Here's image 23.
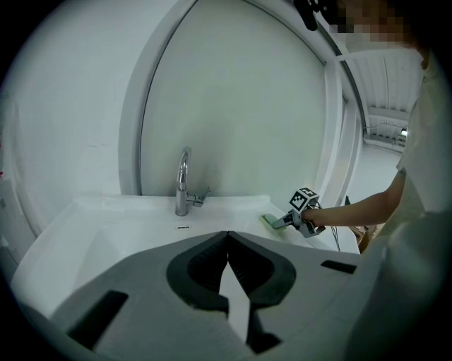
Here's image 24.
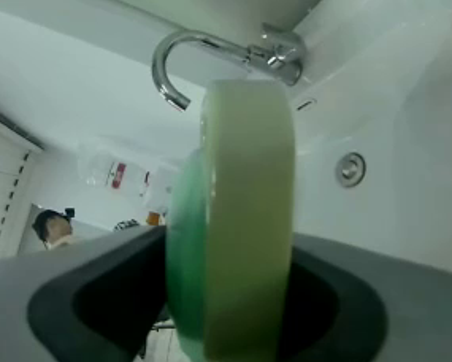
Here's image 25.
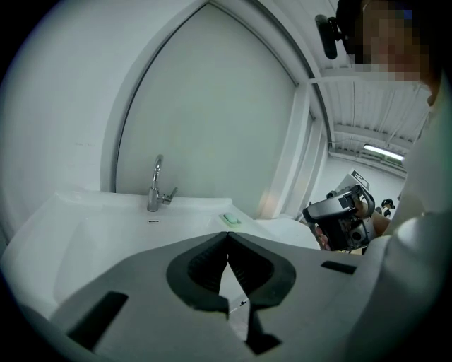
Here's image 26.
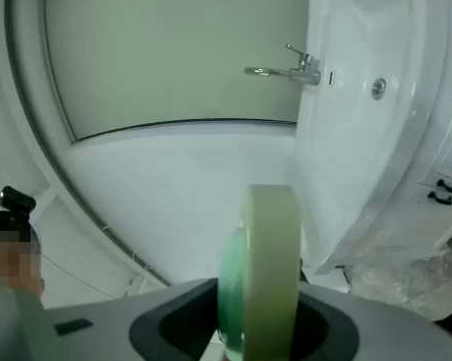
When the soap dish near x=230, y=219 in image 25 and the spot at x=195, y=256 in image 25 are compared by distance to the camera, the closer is the spot at x=195, y=256 in image 25.
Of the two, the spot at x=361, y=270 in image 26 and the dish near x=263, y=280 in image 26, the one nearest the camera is the dish near x=263, y=280 in image 26.
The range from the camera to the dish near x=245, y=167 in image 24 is eight centimetres.
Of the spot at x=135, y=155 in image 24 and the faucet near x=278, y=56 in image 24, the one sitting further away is the spot at x=135, y=155 in image 24.
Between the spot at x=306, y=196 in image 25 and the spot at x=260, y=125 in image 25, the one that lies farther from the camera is the spot at x=306, y=196 in image 25.
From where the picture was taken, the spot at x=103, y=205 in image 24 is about three hundred ninety-two centimetres away.
